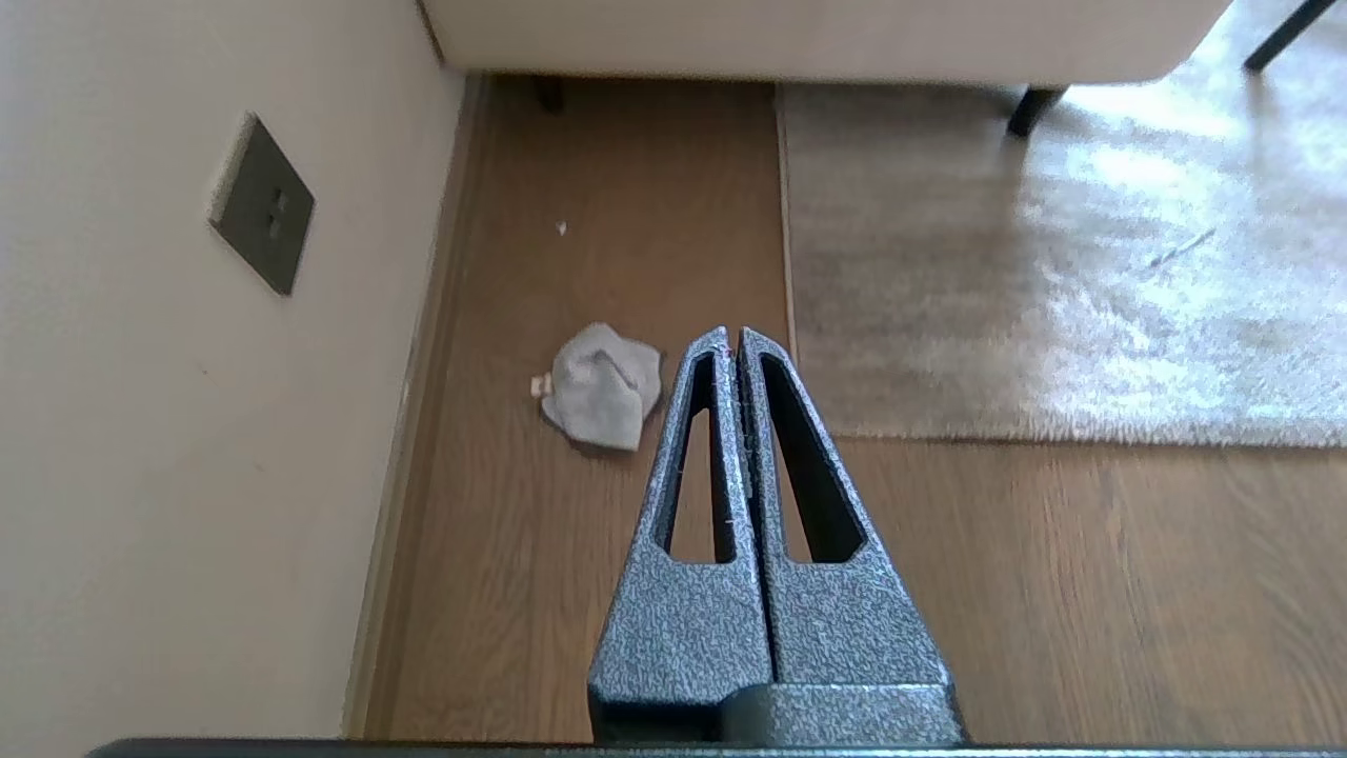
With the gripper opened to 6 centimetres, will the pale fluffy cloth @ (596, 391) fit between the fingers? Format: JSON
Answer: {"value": false}
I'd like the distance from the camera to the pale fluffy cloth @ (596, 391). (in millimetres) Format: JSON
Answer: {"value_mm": 732}
